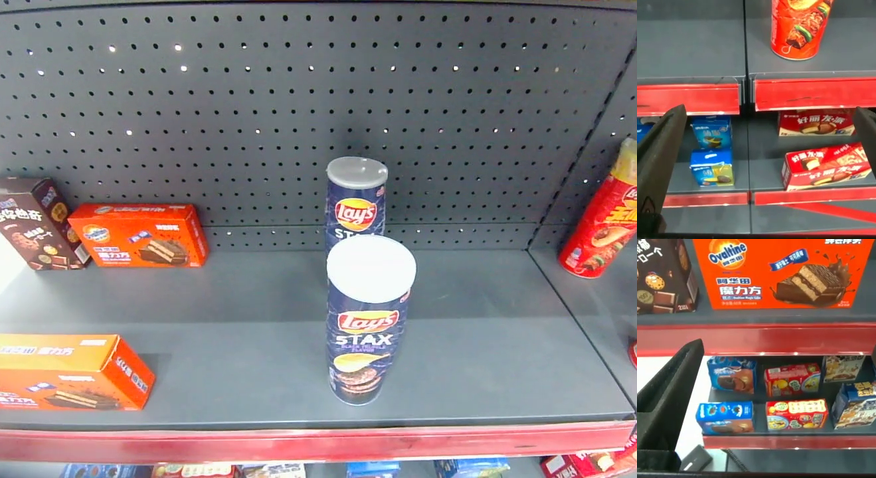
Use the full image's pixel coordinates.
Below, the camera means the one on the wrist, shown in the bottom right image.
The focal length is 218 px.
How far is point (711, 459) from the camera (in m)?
0.985
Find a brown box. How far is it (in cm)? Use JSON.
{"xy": [637, 272], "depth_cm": 22.4}
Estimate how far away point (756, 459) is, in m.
0.893
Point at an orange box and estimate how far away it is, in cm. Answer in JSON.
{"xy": [783, 272], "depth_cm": 22.8}
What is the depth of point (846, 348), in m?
0.269
